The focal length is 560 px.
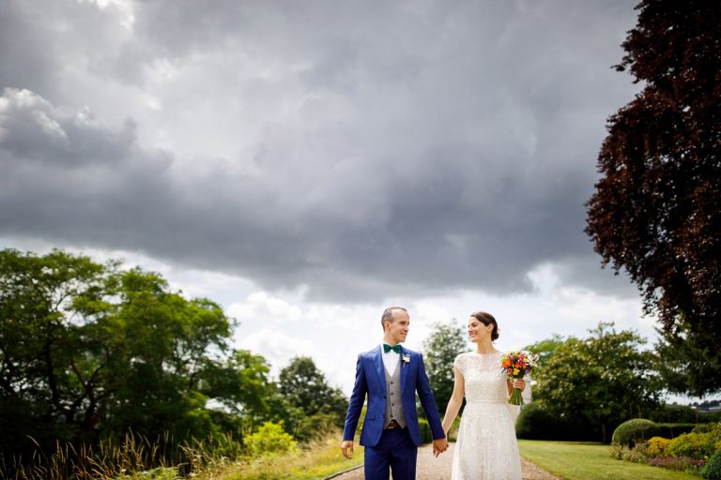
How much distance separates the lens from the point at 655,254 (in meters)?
15.4

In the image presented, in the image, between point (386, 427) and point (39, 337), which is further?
point (39, 337)

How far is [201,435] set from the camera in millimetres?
30203

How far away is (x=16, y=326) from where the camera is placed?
91.1 feet

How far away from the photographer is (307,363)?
217 ft

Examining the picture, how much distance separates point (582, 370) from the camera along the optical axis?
29.6 meters

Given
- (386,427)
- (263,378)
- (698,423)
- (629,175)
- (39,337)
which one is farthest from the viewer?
(263,378)

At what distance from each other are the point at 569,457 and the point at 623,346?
13.2 meters

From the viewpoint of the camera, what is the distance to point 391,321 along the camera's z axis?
16.8 feet

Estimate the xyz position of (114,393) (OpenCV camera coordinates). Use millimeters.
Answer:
(-13398, 8345, 30312)

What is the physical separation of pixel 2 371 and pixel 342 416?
38.7m

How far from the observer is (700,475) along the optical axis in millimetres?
13250

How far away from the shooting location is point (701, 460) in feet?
49.8

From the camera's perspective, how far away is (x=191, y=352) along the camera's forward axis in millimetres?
36344

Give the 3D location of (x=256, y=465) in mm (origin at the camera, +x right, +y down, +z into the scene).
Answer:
(-2301, 5008, 12367)

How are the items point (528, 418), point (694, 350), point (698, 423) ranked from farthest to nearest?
point (528, 418), point (698, 423), point (694, 350)

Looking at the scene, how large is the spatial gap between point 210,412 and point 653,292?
1130 inches

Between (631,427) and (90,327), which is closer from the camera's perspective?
(631,427)

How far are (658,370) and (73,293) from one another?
2879 cm

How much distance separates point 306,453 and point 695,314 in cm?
1118

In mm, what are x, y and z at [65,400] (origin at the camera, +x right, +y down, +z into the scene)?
(-15994, 8722, 30203)

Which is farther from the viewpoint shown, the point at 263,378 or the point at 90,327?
the point at 263,378

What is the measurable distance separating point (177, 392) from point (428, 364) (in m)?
27.1
